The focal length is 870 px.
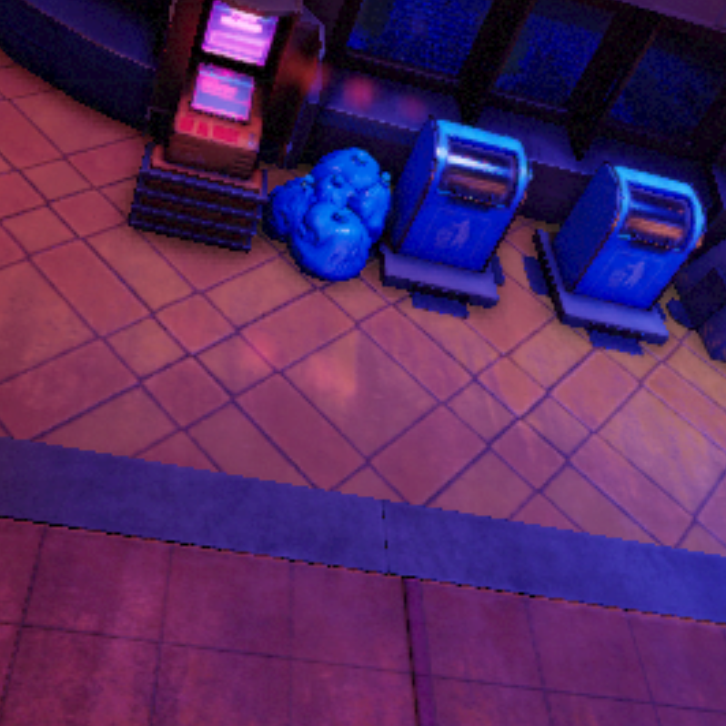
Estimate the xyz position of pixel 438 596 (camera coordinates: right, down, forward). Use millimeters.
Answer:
(427, 1317, 5579)

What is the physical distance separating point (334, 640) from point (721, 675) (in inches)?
98.9

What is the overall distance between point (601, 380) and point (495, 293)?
110 centimetres

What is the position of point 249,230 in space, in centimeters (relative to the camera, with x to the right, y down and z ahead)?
(-90, -108, 672)

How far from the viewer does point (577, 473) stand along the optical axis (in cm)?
663

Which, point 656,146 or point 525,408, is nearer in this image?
point 525,408

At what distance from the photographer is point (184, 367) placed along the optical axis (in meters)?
5.99

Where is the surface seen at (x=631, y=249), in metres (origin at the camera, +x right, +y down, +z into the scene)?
(2.28, -1.03, 7.52)

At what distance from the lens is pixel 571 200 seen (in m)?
8.57

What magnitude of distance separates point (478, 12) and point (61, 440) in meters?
5.27

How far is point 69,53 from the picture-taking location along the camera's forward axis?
7.21 m

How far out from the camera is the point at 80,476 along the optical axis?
17.1 ft

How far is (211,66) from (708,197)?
523 cm

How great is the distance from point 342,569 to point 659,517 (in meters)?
2.51

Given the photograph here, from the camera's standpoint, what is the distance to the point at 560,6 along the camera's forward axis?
7720 mm

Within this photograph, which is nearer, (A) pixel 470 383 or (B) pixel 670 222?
(A) pixel 470 383

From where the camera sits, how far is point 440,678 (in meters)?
5.26

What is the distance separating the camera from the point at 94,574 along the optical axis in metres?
4.90

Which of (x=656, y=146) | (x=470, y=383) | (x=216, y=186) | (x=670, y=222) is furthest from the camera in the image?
(x=656, y=146)

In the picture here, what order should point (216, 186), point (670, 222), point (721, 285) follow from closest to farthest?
1. point (216, 186)
2. point (670, 222)
3. point (721, 285)

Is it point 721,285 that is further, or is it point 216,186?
point 721,285

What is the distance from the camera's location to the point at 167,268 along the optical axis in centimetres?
653

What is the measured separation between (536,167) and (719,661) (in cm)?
434
